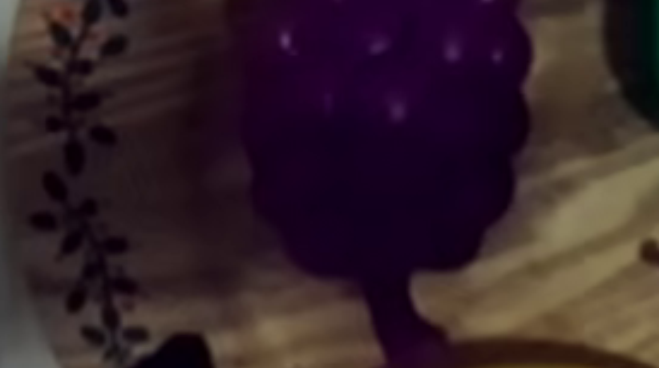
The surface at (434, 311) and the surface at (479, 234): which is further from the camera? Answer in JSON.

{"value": "surface at (434, 311)"}

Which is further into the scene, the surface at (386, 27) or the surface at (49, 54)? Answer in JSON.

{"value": "surface at (49, 54)"}

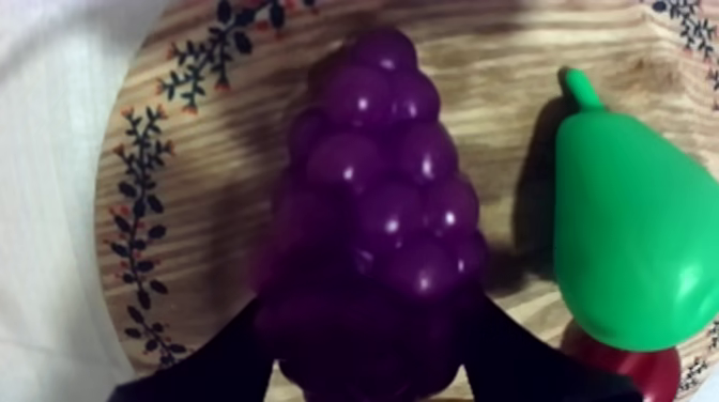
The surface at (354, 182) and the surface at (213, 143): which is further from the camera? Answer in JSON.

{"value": "surface at (213, 143)"}

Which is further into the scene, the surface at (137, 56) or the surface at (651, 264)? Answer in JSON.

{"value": "surface at (137, 56)"}

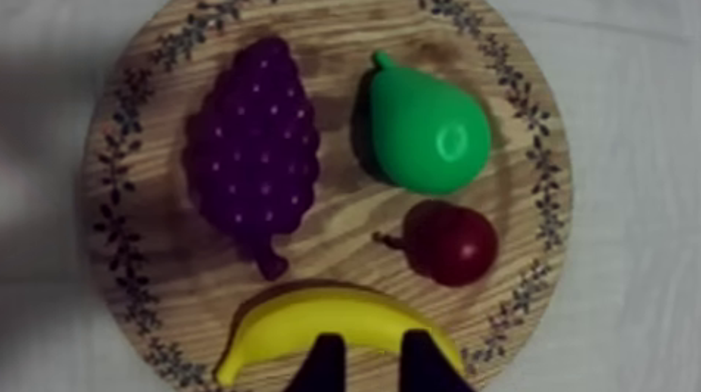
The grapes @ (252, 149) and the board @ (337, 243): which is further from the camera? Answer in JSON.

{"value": "board"}

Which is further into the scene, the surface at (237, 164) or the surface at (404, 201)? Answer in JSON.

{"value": "surface at (404, 201)"}

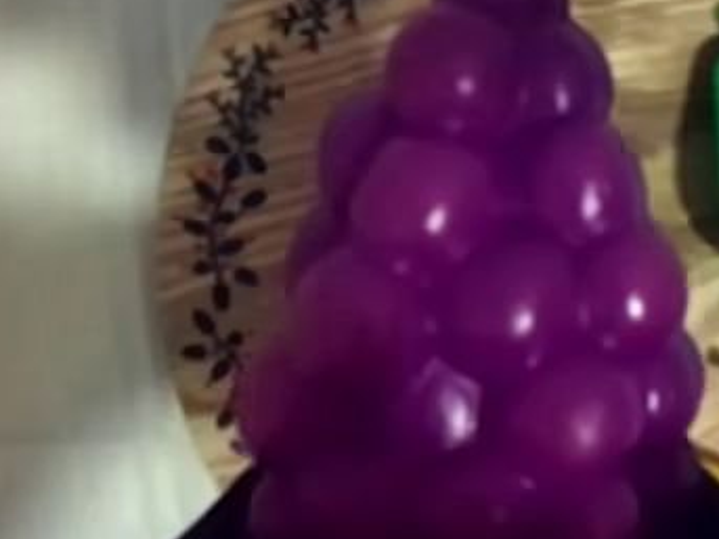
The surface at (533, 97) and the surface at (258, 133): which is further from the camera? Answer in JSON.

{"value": "surface at (258, 133)"}

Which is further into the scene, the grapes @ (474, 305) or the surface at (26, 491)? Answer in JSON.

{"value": "surface at (26, 491)"}

